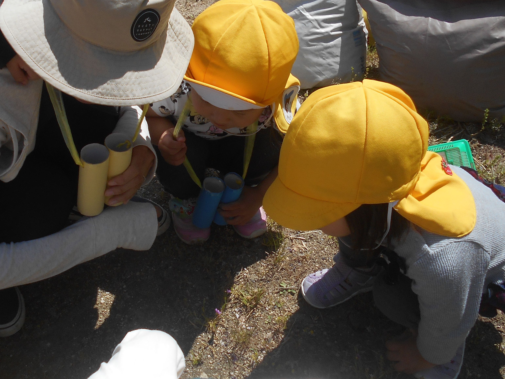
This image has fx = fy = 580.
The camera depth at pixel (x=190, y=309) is 1.20 metres.
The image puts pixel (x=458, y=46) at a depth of 1.37 metres.
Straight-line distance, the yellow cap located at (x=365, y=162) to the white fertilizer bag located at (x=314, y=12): 0.78 metres.
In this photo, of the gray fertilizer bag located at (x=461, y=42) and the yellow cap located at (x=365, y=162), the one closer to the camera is the yellow cap.
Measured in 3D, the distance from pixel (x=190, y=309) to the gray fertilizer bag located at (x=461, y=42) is 0.89 metres.
